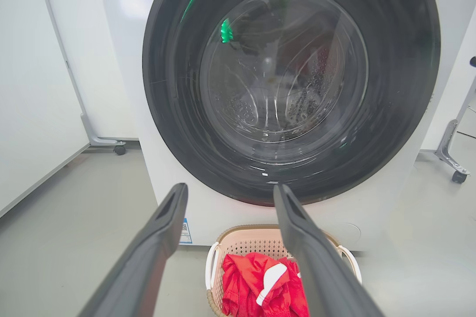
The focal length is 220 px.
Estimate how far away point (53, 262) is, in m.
0.590
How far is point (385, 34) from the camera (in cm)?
29.5
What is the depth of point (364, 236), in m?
0.544
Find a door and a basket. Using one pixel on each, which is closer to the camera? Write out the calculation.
Door: pixel (173, 110), depth: about 38.2 cm
Basket: pixel (239, 246), depth: about 52.5 cm
Compare the depths: 38.2 < 52.5
Closer to the camera: door
